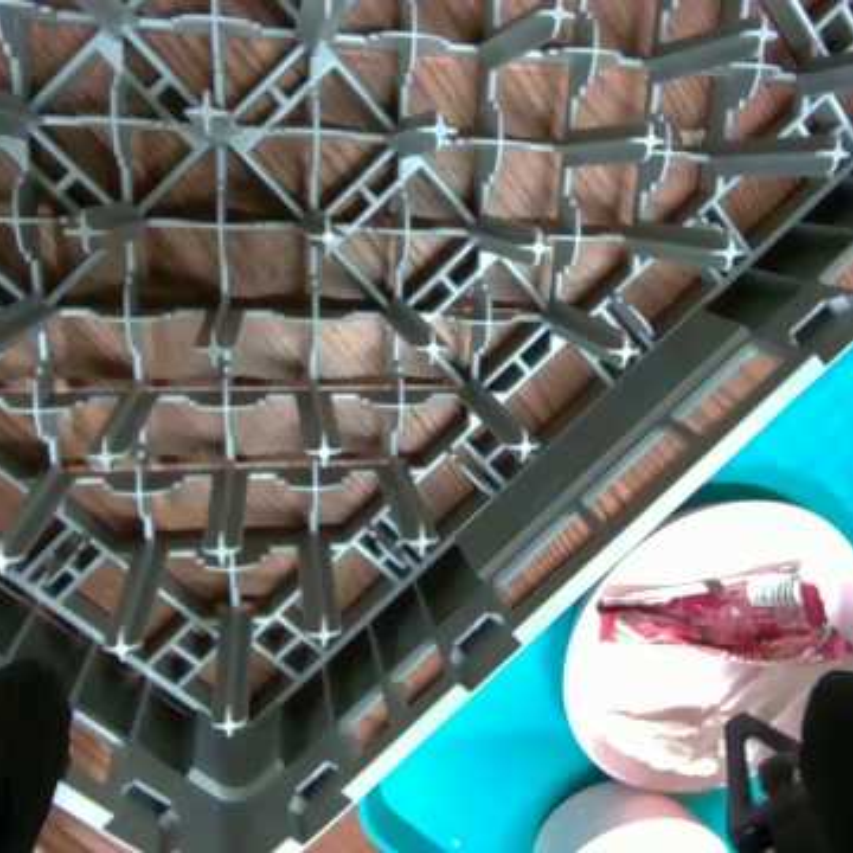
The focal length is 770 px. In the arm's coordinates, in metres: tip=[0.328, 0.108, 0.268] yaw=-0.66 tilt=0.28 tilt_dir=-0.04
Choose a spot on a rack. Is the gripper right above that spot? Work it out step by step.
Rack: at (271, 309)
Where the gripper would land: (301, 332)
Offset right in the picture ≈ -0.013 m
Offset up in the picture ≈ 0.012 m
Picture right, in the arm's axes = (cos(yaw), sin(yaw)) = (cos(-0.66), sin(-0.66)) = (0.790, -0.613)
Picture up, in the arm's axes = (-sin(yaw), cos(yaw)) = (0.613, 0.790)
Move = offset right * picture right + offset up * picture up = -0.013 * (0.790, -0.613) + 0.012 * (0.613, 0.790) = (-0.003, 0.017) m
Target = tip + move = (0.328, 0.108) + (-0.003, 0.017) = (0.325, 0.125) m
Distance to move = sqrt((-0.003)^2 + 0.017^2) = 0.017 m
Lined up (within 0.02 m)? 0.017 < 0.02, so yes
